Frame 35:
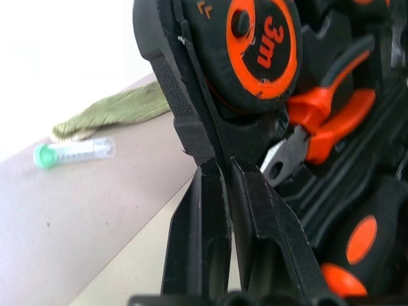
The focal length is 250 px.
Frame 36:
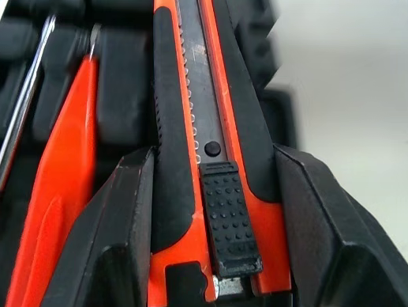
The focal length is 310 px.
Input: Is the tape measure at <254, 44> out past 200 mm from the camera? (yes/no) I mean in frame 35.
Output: No.
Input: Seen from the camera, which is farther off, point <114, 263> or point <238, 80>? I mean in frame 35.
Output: Between point <114, 263> and point <238, 80>, the one lying at greater depth is point <114, 263>.
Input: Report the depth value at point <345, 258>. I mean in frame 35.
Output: The estimated depth of point <345, 258> from the camera is 106 mm.
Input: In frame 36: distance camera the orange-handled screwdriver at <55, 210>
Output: The orange-handled screwdriver at <55, 210> sits 82 mm from the camera.
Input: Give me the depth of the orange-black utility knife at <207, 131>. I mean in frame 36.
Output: From the lens, the orange-black utility knife at <207, 131> is about 107 mm away.
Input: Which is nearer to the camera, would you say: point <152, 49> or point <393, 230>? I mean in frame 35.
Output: Depth-wise, of point <152, 49> and point <393, 230>, the nearer is point <152, 49>.
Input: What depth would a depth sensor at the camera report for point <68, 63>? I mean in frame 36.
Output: Measured from the camera, point <68, 63> is 113 mm away.
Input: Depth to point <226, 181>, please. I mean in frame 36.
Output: The image puts point <226, 181> at a depth of 93 mm.
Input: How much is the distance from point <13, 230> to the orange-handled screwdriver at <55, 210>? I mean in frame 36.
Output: The distance from point <13, 230> to the orange-handled screwdriver at <55, 210> is 20 mm.
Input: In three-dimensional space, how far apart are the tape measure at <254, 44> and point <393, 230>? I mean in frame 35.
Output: The estimated distance from point <393, 230> to the tape measure at <254, 44> is 106 mm.
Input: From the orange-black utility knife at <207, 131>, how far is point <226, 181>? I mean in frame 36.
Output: Measured point to point, the orange-black utility knife at <207, 131> and point <226, 181> are 21 mm apart.
